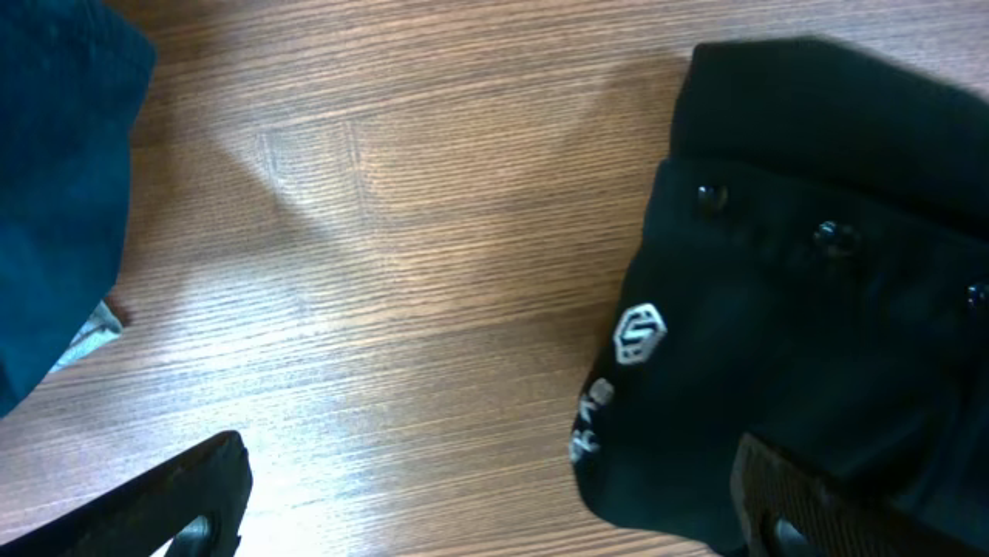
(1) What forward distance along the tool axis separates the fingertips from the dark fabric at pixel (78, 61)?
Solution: 0.101 meters
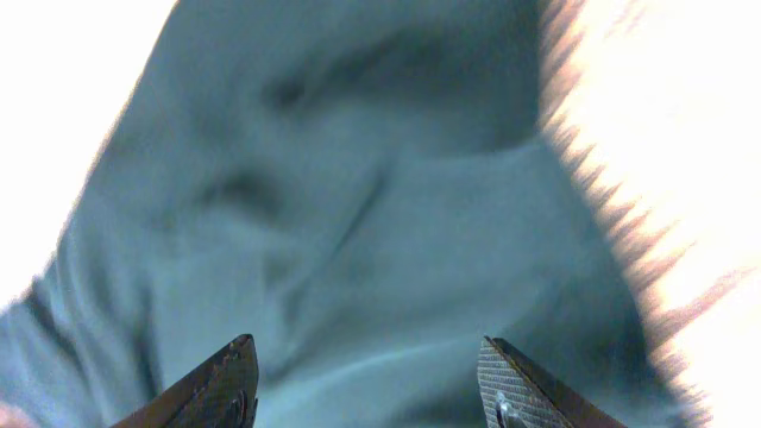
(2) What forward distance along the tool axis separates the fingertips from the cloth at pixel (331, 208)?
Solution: 0.098 meters
